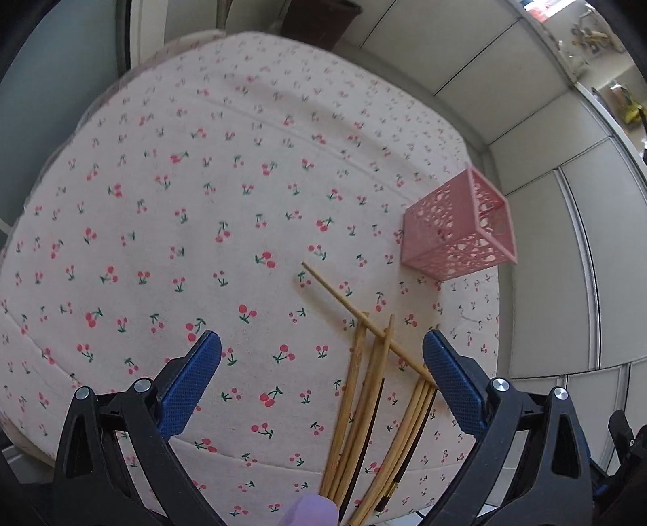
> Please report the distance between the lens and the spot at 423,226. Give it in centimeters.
About 22.7 cm.
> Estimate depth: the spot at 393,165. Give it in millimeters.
About 287 mm.
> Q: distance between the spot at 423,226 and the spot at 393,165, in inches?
About 4.2 in.
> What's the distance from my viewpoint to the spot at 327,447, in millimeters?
About 168 mm.
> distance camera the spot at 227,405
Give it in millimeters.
About 150 mm.
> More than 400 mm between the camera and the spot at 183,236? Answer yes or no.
No.
